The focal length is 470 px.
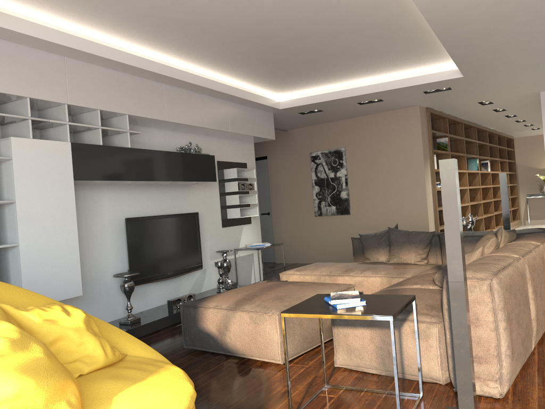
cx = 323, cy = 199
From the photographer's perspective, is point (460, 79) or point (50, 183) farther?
point (460, 79)

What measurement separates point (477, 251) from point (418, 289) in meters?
0.49

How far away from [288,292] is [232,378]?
80 centimetres

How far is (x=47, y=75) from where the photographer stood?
3.77m

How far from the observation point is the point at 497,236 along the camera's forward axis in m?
3.81

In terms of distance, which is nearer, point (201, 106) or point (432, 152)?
point (201, 106)

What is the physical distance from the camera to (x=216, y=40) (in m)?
4.36

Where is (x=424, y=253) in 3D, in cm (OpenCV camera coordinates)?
(102, 54, 473)

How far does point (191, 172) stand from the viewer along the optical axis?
526 centimetres

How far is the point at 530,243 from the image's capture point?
3580 millimetres

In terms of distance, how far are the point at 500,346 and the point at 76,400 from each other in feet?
6.50

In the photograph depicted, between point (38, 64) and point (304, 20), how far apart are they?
2.17 metres

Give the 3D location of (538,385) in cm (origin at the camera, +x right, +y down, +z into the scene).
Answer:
(119, 103, 260)

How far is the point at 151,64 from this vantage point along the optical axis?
4529 mm

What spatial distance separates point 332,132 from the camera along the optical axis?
8251 mm

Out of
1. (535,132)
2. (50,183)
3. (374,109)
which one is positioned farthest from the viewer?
(535,132)

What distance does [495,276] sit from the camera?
2.50 meters

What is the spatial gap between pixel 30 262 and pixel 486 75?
515 cm

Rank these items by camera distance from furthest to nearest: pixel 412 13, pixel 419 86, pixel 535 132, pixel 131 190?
pixel 535 132 > pixel 419 86 > pixel 131 190 > pixel 412 13

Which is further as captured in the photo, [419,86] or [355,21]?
[419,86]

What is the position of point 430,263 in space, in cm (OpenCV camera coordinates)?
(108, 65, 475)

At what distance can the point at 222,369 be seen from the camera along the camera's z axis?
3.27 meters

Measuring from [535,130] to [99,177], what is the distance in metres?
10.8
